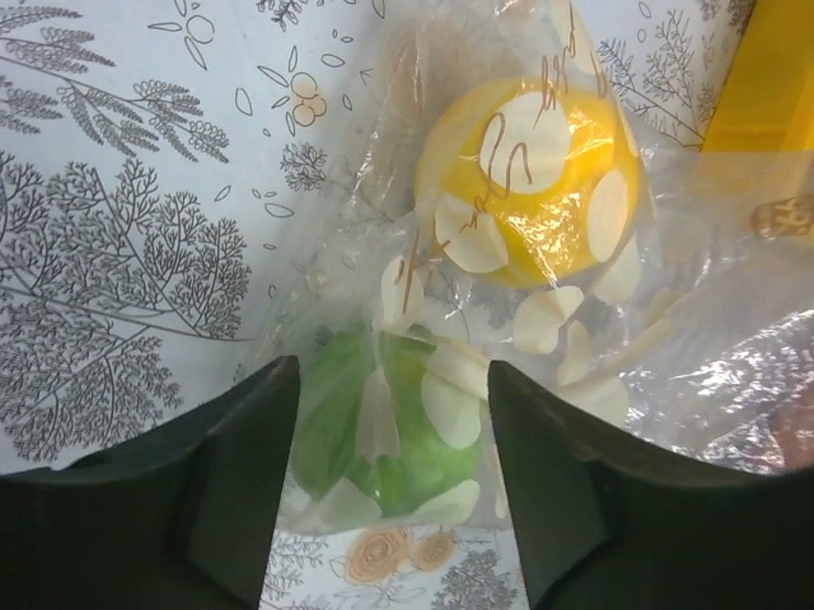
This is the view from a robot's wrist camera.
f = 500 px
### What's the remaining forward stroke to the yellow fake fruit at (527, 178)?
About 45 mm along the axis.

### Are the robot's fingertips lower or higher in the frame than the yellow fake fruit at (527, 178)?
The robot's fingertips are lower in the frame.

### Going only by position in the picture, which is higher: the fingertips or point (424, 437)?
In the picture, the fingertips appear higher than point (424, 437).

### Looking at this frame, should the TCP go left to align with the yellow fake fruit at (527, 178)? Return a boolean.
False

